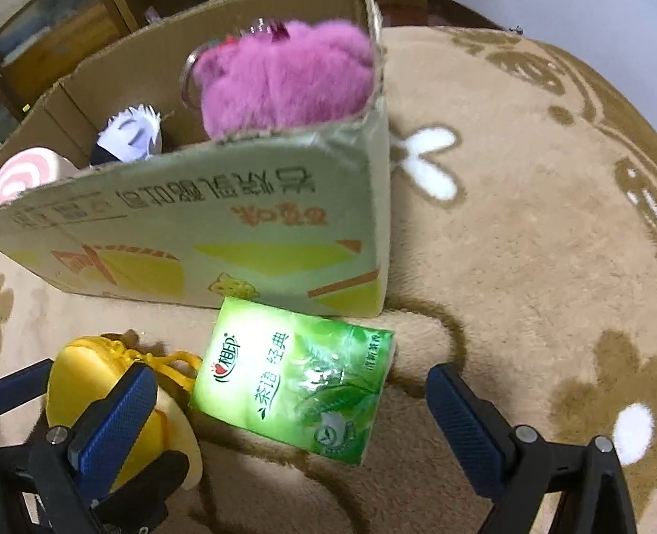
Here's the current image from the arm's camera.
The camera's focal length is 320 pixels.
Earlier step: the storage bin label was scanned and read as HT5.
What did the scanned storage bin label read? HT5
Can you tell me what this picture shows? Black and blue gripper fingers reach over a beige patterned fabric with a green tissue pack and a yellow item on it, next to an open cardboard box holding a pink fuzzy toy and other small things.
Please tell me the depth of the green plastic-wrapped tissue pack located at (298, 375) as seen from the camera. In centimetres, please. Around 11.3 centimeters
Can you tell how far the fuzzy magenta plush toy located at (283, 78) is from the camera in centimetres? Around 6.7 centimeters
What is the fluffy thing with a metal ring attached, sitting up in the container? It looks like a fuzzy pink plush keychain.
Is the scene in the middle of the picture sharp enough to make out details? Yes, fairly clear
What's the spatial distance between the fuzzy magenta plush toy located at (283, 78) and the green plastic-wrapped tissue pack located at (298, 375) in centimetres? Around 9.6 centimeters
